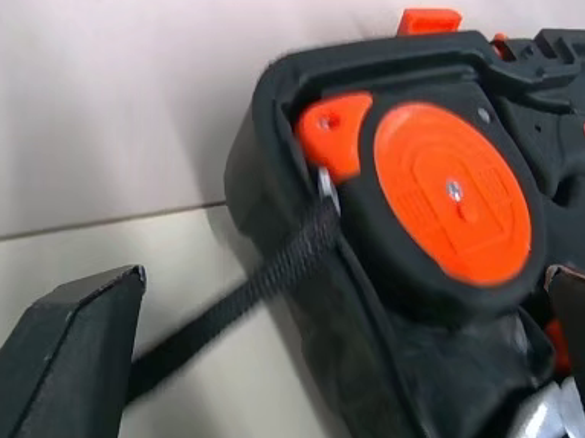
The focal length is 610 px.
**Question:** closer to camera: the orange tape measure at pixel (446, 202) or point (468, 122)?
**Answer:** orange tape measure at pixel (446, 202)

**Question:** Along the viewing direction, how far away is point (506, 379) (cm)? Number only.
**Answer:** 12.2

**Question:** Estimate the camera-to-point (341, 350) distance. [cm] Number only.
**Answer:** 11.7

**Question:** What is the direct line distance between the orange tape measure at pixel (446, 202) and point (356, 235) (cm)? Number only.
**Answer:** 2.4

